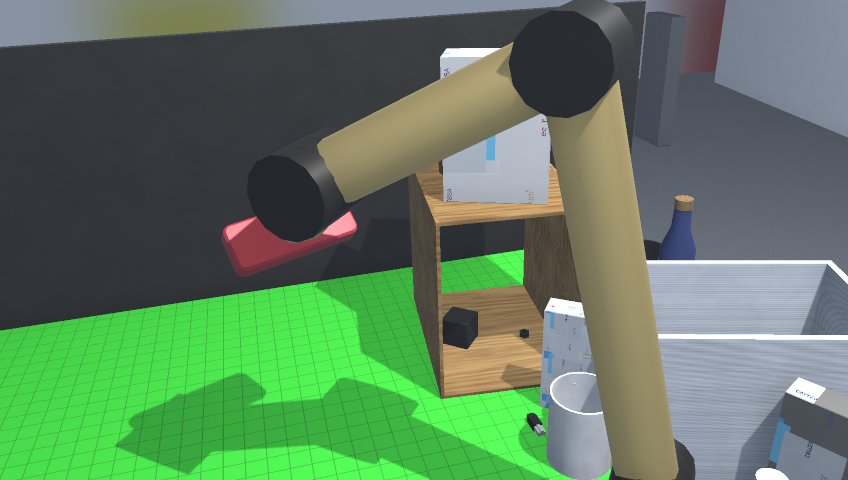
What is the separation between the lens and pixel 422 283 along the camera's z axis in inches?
45.75

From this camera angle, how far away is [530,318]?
124.8cm

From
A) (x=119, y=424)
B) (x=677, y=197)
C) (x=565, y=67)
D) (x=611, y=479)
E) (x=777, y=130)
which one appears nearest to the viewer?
(x=565, y=67)

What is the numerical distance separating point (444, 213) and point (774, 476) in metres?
0.506

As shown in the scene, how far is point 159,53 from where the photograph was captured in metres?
1.163

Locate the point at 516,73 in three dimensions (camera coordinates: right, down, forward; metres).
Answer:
(0.079, -0.142, 0.581)

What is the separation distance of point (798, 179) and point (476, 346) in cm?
307.0

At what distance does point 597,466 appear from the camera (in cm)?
88.9

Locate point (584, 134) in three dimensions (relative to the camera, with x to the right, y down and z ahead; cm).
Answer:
(13.9, -9.2, 59.3)

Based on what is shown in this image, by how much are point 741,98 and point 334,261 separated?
461.0 centimetres

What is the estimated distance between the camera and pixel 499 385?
3.525 ft

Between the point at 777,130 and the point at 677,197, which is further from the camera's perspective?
the point at 777,130

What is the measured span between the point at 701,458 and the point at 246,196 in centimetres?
89.4

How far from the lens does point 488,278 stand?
4.600ft

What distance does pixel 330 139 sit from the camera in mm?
651

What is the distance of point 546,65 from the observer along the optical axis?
567 mm

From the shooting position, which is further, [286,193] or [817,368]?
[817,368]
